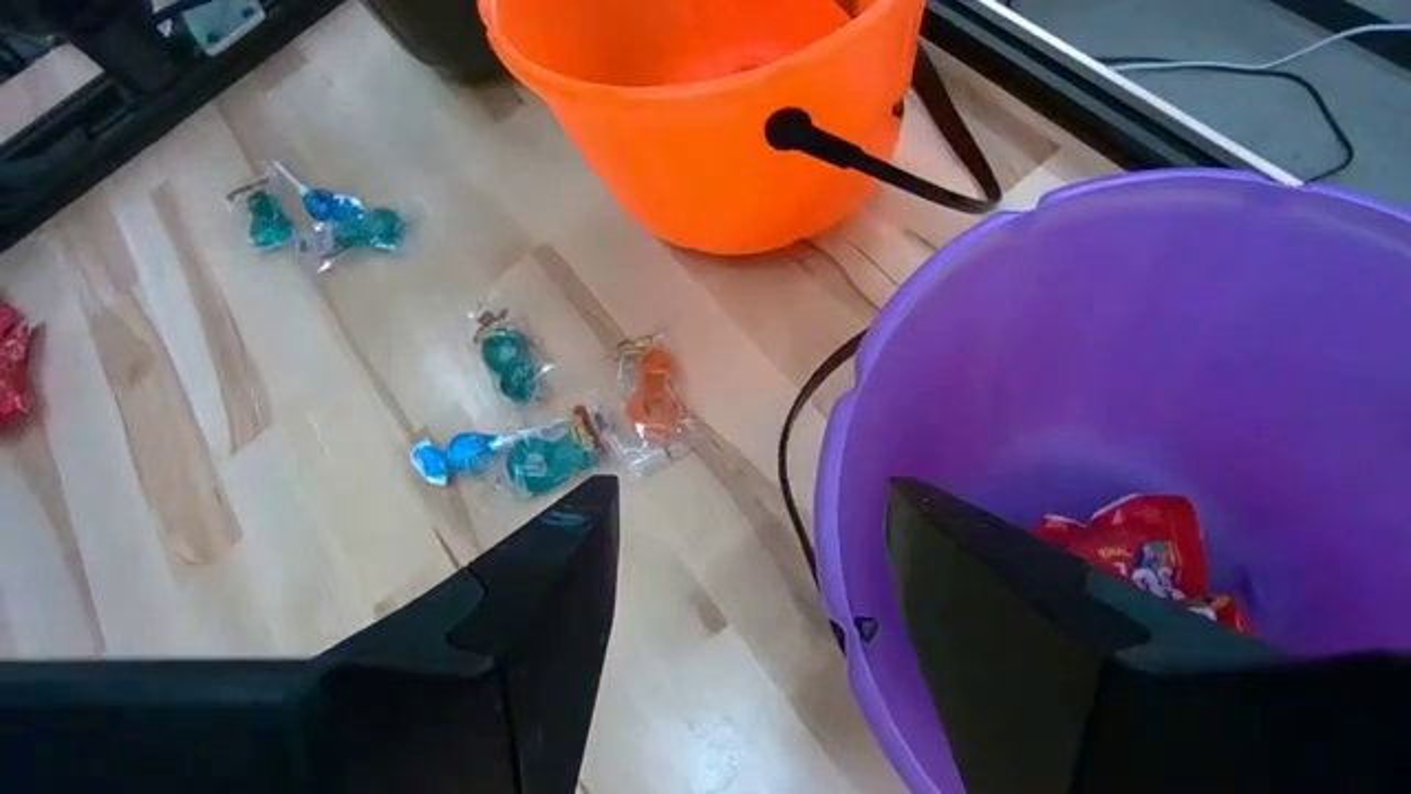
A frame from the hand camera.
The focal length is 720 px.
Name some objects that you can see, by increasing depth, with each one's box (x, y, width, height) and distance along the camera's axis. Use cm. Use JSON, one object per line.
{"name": "purple bucket", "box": [816, 172, 595, 622], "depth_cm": 21.7}
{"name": "orange bucket", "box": [481, 0, 443, 254], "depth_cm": 23.4}
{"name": "red candy bag", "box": [1036, 494, 212, 137], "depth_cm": 25.5}
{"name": "teal wrapped candy", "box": [505, 406, 95, 90], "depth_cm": 33.4}
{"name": "blue wrapped candy", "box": [410, 432, 101, 55], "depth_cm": 33.9}
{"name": "orange wrapped candy", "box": [624, 337, 62, 106], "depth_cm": 34.0}
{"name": "teal wrapped candy", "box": [481, 326, 61, 78], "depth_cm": 36.6}
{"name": "teal wrapped candy", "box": [328, 207, 78, 44], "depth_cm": 42.1}
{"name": "teal wrapped candy", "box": [247, 190, 46, 61], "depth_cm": 44.3}

